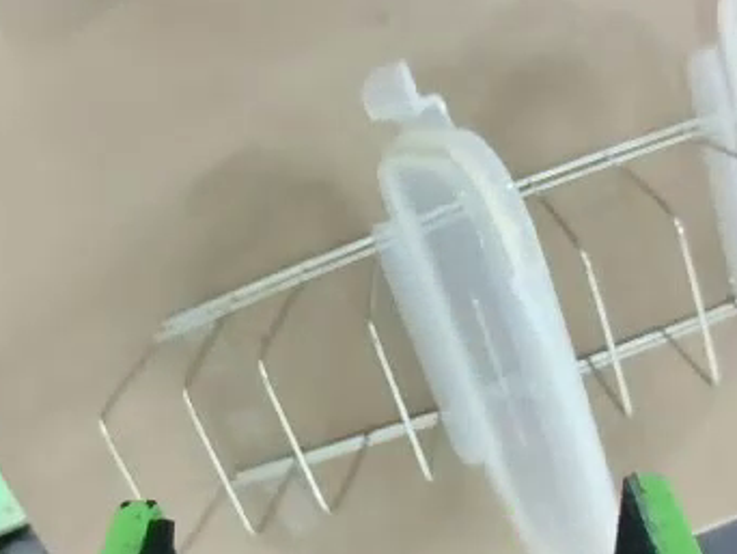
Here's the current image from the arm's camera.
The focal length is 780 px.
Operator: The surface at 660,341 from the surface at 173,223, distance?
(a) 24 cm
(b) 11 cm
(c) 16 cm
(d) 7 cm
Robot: (a) 24 cm
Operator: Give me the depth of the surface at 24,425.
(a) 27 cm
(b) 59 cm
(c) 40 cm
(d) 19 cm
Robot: (c) 40 cm
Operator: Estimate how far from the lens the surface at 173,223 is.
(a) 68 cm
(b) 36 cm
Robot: (b) 36 cm
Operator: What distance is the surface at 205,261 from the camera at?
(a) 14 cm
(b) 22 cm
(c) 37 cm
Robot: (c) 37 cm
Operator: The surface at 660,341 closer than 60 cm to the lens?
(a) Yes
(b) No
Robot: (a) Yes
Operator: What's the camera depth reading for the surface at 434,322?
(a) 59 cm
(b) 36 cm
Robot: (b) 36 cm
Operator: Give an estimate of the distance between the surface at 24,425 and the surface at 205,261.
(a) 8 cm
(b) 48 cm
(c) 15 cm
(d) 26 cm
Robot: (c) 15 cm
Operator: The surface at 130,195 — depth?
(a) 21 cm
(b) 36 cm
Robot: (b) 36 cm
